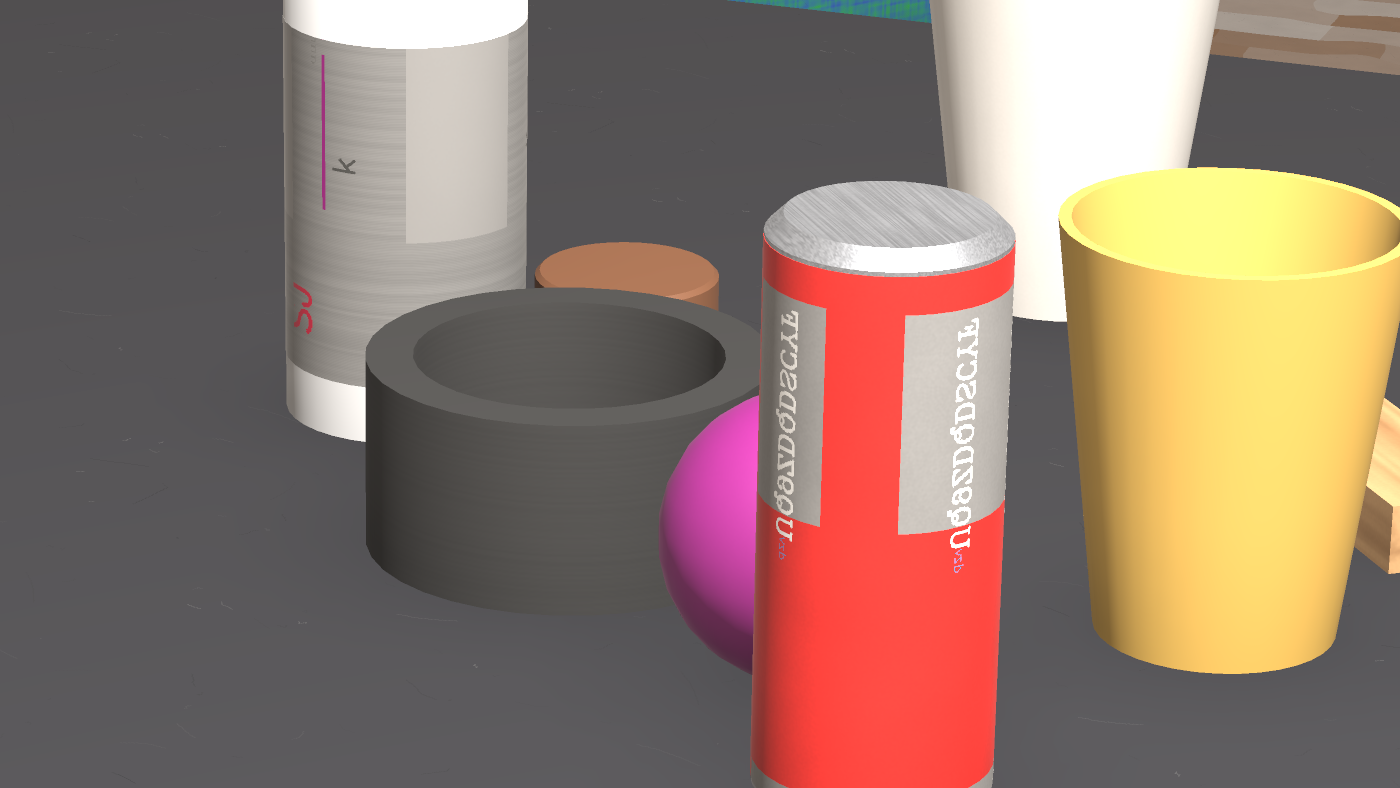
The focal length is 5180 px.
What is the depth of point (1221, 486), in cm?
117.9
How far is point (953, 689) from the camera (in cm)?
110.2
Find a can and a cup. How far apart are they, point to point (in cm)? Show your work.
Can: pixel (880, 488), depth ≈ 108.1 cm
Cup: pixel (1226, 405), depth ≈ 116.9 cm
Gap across the image ≈ 8.3 cm
Depth gap = 116.9 - 108.1 = 8.8 cm
Distance = sqrt(gap across the image^2 + depth gap^2) = sqrt(8.3^2 + 8.8^2) = 12.1 cm
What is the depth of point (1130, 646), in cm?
120.9
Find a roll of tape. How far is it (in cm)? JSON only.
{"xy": [538, 470], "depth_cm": 121.4}
